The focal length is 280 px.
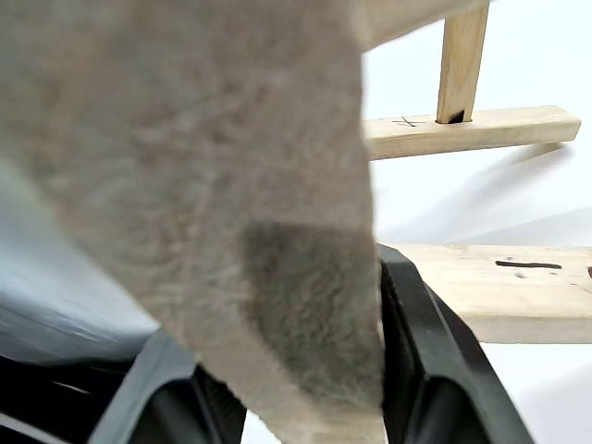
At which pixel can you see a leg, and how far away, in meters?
(472, 129), 0.206 meters

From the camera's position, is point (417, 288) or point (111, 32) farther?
point (417, 288)

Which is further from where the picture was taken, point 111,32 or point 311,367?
point 311,367

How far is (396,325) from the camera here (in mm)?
58

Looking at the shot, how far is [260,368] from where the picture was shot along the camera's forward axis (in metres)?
0.059

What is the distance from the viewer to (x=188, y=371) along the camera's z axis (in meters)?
0.056

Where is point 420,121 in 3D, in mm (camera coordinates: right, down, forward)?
(89, -89, 220)

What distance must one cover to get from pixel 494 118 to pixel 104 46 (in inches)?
9.94

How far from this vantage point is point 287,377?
6.0cm

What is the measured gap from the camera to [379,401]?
0.207ft

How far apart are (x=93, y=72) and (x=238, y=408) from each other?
70 mm

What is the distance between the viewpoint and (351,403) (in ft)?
0.206

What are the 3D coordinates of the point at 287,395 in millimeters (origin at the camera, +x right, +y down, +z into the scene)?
(-4, 35, 62)

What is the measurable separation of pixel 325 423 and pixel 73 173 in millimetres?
71

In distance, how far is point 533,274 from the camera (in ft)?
0.352

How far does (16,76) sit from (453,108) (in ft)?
0.769

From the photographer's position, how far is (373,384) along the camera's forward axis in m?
0.062

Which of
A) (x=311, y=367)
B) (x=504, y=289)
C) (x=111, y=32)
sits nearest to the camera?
(x=111, y=32)
